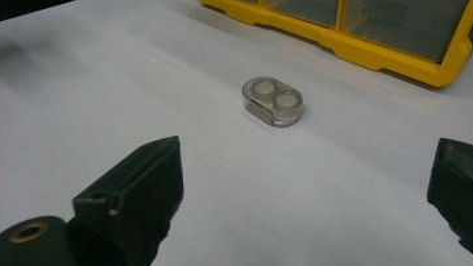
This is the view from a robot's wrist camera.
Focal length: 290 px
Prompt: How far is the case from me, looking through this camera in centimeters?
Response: roughly 27.1 cm

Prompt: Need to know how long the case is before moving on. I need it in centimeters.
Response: roughly 6.5 cm

